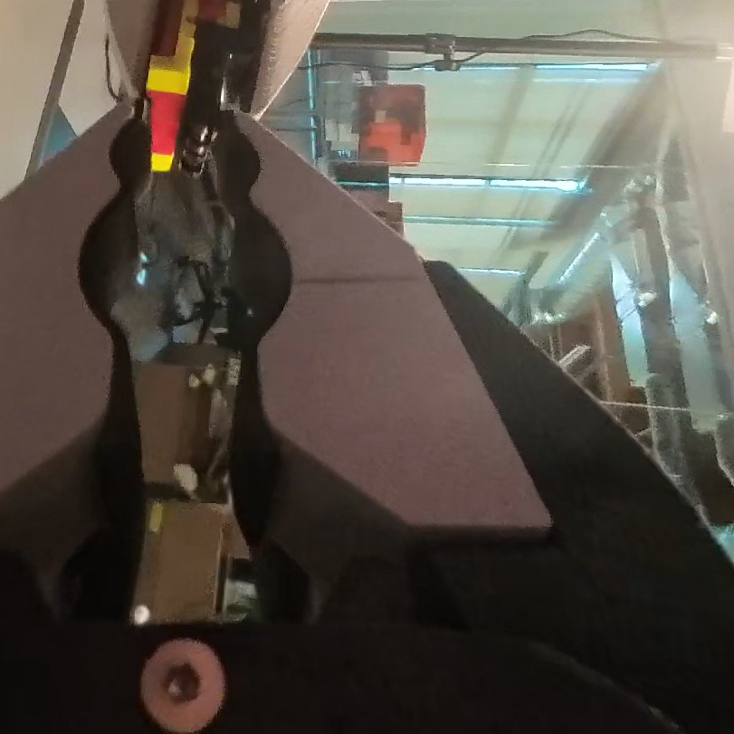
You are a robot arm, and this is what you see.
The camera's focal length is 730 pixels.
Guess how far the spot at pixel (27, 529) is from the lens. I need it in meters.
0.067
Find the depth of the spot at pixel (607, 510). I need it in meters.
0.077
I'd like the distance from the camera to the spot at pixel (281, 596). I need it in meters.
3.097
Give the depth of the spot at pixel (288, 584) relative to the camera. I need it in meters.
2.985
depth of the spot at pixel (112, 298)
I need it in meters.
0.104
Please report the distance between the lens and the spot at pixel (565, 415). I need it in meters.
0.084
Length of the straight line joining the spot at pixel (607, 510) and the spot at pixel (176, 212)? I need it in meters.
4.383
